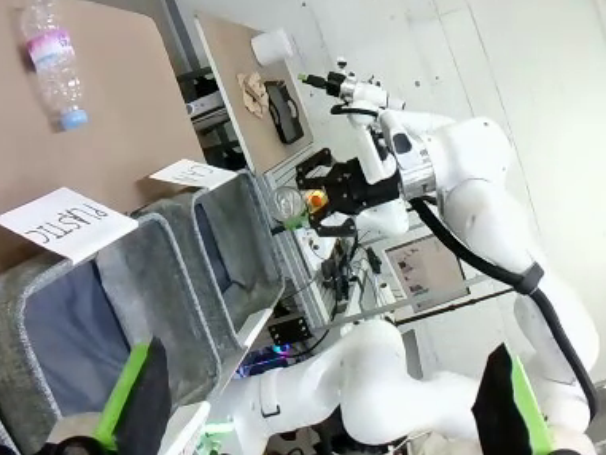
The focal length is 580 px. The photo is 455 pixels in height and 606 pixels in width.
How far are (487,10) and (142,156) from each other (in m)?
2.840

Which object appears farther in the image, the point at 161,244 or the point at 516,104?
the point at 516,104

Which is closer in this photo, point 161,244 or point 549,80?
point 161,244

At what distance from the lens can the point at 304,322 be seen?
2.259 metres

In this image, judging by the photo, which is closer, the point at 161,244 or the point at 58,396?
the point at 58,396

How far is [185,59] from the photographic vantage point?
3.298m

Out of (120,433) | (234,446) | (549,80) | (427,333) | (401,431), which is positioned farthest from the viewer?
(427,333)

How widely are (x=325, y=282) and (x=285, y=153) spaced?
0.572 m

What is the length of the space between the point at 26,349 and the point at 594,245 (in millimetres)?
3532

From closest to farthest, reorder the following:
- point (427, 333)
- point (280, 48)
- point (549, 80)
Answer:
point (280, 48)
point (549, 80)
point (427, 333)

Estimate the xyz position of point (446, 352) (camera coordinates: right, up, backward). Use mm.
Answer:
(915, -795, -3549)

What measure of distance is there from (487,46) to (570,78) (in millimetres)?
533

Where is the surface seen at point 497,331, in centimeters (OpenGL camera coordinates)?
(121.7, -65.2, -344.2)

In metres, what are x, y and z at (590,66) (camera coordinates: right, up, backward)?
(1.708, 0.945, -3.034)

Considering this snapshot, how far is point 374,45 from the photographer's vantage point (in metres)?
3.270

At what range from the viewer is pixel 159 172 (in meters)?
0.812

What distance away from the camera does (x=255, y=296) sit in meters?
0.998

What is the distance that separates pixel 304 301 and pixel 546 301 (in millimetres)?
1466

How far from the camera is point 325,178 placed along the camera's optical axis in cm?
83.7

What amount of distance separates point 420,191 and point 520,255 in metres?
0.171

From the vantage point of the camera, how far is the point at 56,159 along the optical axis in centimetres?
64.0

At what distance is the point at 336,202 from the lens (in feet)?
2.722

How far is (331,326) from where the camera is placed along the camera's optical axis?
7.421 ft
